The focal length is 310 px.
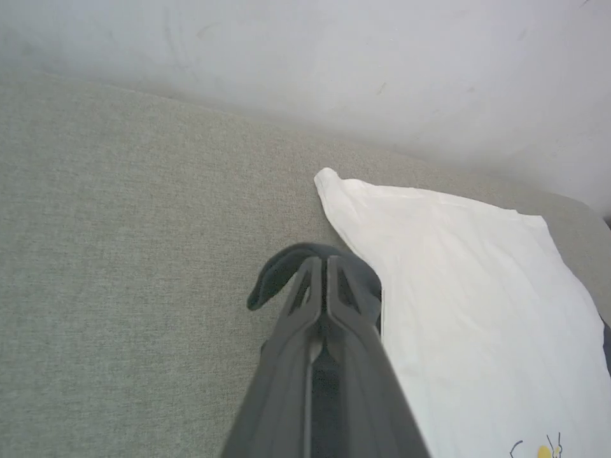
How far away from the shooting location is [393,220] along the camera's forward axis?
0.297m

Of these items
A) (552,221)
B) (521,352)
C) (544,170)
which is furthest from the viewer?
(544,170)

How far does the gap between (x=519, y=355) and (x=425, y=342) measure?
0.120 meters

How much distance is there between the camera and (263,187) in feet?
0.897

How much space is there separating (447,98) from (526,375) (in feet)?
1.263

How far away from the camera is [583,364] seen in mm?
317

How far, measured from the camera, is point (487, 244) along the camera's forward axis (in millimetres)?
338

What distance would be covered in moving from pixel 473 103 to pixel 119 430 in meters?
0.558

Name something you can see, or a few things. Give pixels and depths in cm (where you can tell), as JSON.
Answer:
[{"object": "dark cuff", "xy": [277, 277]}, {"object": "pale wall", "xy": [376, 63], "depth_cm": 40.0}]

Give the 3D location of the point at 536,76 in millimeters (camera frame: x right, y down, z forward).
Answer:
(339, -226, 416)

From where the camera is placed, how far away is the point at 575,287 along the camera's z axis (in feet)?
1.230

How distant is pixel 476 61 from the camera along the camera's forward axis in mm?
395

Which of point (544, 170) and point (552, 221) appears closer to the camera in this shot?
point (552, 221)

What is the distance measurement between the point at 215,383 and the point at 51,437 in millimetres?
83

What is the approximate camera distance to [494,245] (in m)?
0.343

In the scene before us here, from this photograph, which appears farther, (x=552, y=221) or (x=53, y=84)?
(x=552, y=221)

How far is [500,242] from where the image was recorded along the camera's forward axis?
13.78 inches

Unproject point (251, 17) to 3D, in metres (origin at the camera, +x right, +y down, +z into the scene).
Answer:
(-0.060, -0.234, 0.343)
